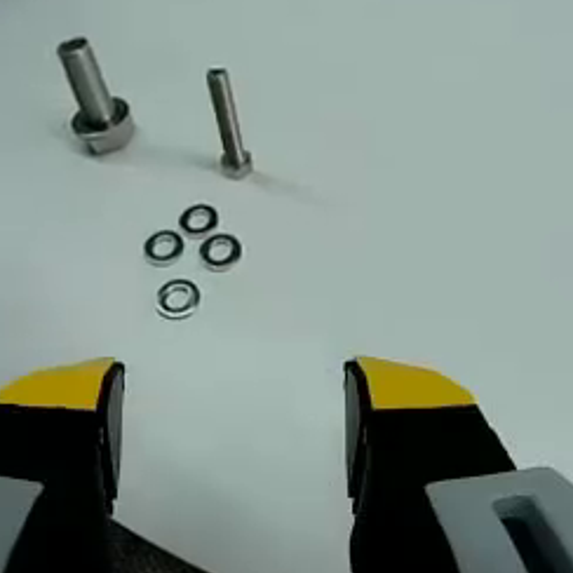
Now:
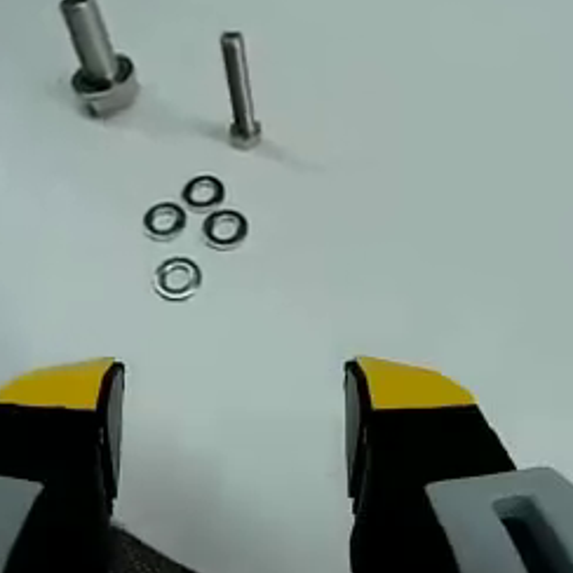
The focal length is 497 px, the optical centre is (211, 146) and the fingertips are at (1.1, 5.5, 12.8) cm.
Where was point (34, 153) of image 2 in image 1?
[37, 192]
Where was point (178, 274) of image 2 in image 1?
[177, 295]
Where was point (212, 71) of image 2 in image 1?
[200, 106]
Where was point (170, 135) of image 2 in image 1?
[165, 168]
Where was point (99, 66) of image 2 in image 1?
[97, 109]
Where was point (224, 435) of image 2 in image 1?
[224, 447]
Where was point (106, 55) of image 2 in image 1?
[103, 98]
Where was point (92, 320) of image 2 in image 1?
[97, 338]
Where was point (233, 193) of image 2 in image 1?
[226, 219]
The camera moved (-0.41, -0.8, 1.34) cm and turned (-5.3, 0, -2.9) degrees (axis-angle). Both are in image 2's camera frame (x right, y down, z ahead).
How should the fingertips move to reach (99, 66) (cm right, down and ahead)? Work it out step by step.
In image 1: (97, 109)
Lens distortion: too large to triangulate
Depth by eye ≈ 25.8 cm
Right of the camera = (x − centre x) × depth ÷ focal length = (99 − 211) × 25.8 ÷ 497 = -5.8 cm
Down from the camera = (y − centre y) × depth ÷ focal length = (66 − 146) × 25.8 ÷ 497 = -4.2 cm
Offset = (right, down, depth) − fingertips = (-5.8, -4.2, 25.8) − (1.1, 5.5, 12.8) = (-6.9, -9.7, 13.0) cm
If I closed now, would that point be between the fingertips? no
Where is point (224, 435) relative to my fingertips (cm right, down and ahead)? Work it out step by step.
In image 1: (224, 447)
Lens distortion: large, but it mostly cancels out here
Corrected for the turn = (224, 447) rotated by (5.3, 0, 2.9) degrees = (210, 388)
Parallax in y = 388 − 435 = -47 px
Pixels from centre = 388 − 146 = 242 px
Depth = (focal length × move down − pixels from centre × move ahead) ÷ parallax = (497 × (-0.8) − 242 × 1.34) ÷ (-47) = (-397.6 − 324.28) ÷ (-47) = -721.88 ÷ (-47) = 15.4 cm
Right of the camera ≈ 0.5 cm
Down from the camera ≈ 10.2 cm
Offset = (right, down, depth) − fingertips = (0.5, 10.2, 15.4) − (1.1, 5.5, 12.8) = (-0.6, 4.7, 2.6) cm
If I closed now, would that point be between the fingertips? no
